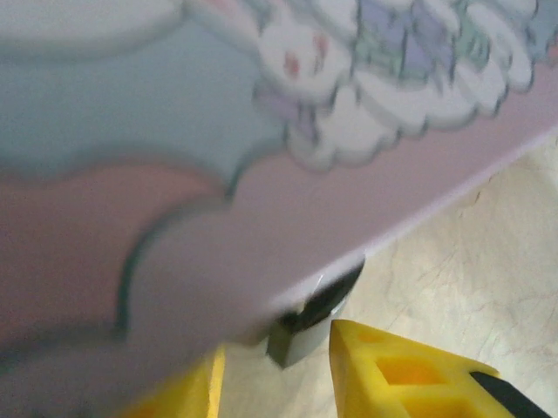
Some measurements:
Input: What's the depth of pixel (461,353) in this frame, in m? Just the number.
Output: 0.148
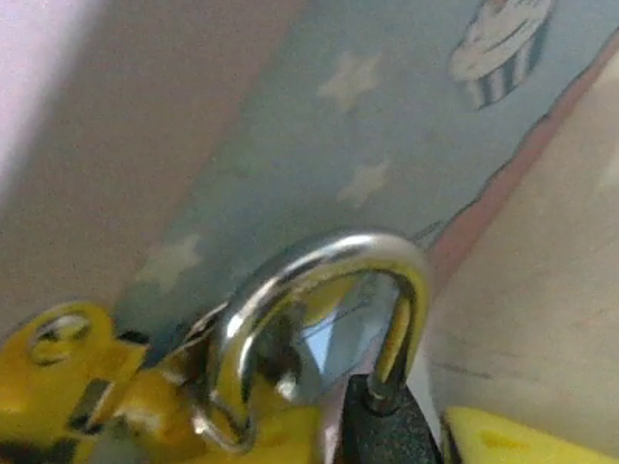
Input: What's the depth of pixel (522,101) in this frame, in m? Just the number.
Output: 0.079
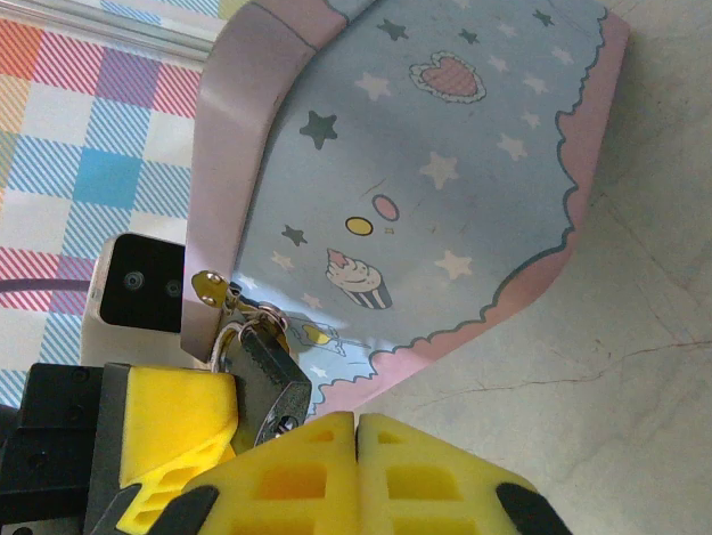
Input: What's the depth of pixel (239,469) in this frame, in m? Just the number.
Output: 0.068
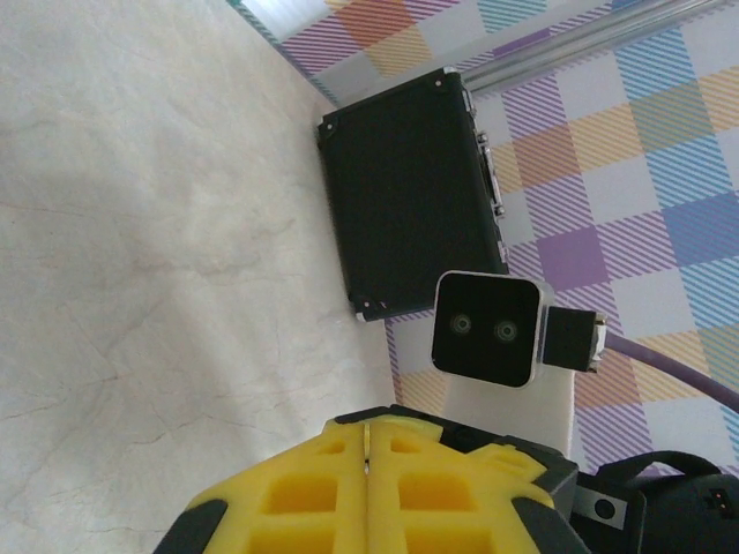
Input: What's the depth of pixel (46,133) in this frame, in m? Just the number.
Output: 0.292
